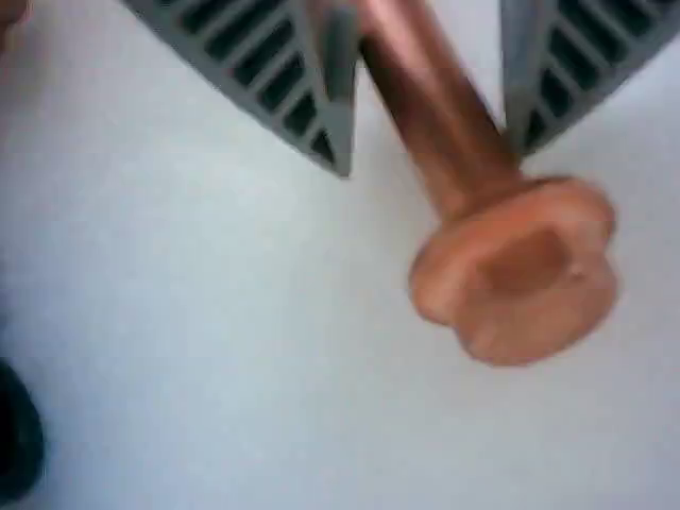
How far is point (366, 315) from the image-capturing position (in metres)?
0.14

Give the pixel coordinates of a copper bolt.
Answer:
[474, 180]

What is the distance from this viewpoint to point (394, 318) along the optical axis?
143mm

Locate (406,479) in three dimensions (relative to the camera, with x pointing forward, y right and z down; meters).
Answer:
(0.163, 0.026, 0.077)

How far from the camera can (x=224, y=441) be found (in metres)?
0.15

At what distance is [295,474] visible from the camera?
15.6cm

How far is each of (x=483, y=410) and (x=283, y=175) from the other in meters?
0.10

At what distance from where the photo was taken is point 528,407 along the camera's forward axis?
0.16 metres

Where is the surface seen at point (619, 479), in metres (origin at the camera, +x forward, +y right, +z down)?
(0.173, 0.105, 0.083)

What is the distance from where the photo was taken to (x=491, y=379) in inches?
6.07

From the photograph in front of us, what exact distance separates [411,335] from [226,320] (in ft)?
0.18

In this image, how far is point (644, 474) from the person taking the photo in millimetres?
174

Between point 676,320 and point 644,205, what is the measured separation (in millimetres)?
43

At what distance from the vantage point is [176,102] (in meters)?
0.12

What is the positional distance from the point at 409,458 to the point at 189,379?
0.251 ft
